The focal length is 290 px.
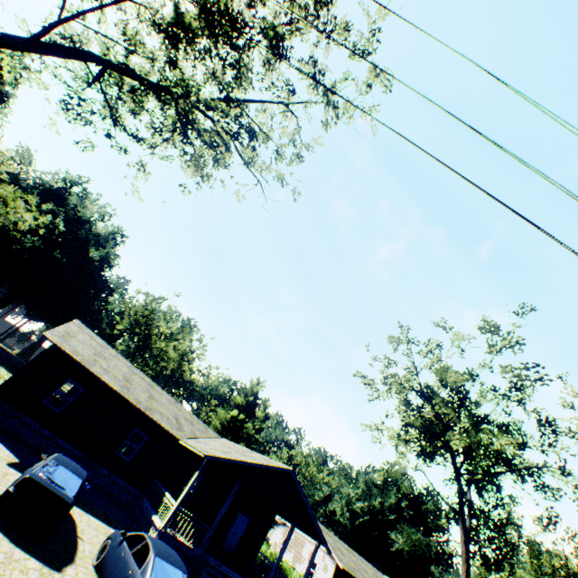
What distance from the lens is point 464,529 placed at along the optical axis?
63.7 feet

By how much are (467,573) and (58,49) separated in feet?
112

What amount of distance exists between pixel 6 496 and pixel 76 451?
31.2 ft

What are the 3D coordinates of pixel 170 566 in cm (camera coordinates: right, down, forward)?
(-340, 796, 828)

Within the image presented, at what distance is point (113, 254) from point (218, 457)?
67811 mm

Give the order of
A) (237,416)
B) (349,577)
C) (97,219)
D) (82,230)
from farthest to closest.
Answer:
(97,219) > (82,230) > (237,416) > (349,577)

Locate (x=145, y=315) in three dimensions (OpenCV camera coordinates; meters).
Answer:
(-26.03, 4.85, 52.56)

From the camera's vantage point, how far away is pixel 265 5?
38.6 ft

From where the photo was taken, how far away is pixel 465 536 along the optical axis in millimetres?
19234

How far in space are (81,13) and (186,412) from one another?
2447cm

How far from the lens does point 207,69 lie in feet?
44.3

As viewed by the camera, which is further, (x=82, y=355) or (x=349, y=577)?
(x=349, y=577)

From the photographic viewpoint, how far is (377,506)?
167ft

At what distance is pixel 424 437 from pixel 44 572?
2274 cm

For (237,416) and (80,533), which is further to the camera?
(237,416)

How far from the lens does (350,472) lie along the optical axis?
2516 inches

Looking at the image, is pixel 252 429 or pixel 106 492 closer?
pixel 106 492

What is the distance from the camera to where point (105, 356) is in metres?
20.1

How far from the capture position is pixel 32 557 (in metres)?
7.73

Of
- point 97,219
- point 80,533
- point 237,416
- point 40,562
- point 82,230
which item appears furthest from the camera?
point 97,219

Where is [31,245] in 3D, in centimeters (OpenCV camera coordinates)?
(-4405, -748, 4938)

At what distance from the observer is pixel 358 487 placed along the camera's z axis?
5522 centimetres

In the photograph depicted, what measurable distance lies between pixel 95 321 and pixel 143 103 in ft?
216
